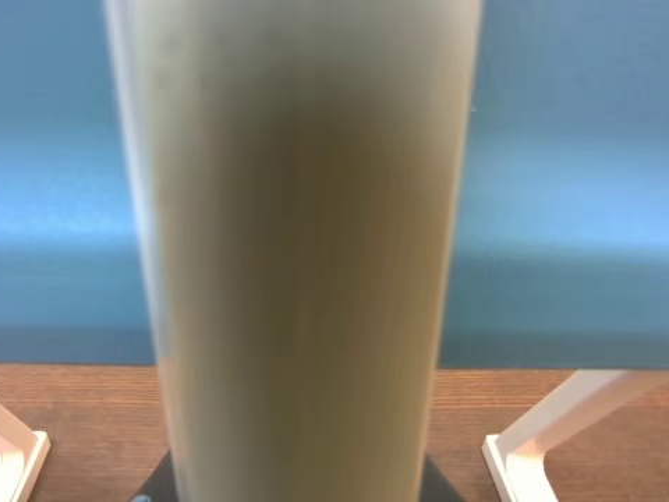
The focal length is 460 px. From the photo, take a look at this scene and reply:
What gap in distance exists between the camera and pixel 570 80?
68 millimetres

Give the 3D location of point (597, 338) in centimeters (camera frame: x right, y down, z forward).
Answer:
(4.1, 1.4, 7.5)

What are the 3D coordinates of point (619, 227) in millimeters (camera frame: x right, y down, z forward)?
(42, -3, 72)

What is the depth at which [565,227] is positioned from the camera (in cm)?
7.1

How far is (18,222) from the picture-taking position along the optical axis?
6.1cm

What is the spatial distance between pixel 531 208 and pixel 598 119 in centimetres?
1.5

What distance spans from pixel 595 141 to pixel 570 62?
0.47 inches

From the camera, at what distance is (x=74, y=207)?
61 millimetres

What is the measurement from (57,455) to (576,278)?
89 millimetres

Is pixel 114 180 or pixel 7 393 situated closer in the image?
pixel 114 180

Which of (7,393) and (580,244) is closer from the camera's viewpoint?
(580,244)

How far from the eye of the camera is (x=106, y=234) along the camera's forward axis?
62 millimetres

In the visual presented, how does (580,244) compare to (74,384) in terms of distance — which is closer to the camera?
(580,244)

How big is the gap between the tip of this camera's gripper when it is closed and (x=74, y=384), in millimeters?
260

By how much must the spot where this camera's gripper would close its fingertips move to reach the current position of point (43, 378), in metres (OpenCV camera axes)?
(-0.187, 0.055, 0.190)

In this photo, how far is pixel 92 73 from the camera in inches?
2.29

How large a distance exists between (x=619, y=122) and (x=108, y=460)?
0.287m

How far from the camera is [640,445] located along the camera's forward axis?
0.300 m

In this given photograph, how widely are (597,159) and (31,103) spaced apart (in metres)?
0.080

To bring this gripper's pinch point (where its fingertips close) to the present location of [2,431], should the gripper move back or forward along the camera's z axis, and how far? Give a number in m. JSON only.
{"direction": "forward", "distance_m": 0.120}

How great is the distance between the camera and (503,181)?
6.9 cm

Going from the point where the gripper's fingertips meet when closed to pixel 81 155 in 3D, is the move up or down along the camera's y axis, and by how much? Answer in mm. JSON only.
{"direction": "up", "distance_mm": 45}

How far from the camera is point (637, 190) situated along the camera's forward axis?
7.1 cm

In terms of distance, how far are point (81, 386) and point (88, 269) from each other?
276 millimetres

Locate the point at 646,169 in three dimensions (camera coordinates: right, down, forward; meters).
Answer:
(0.045, -0.012, 0.071)
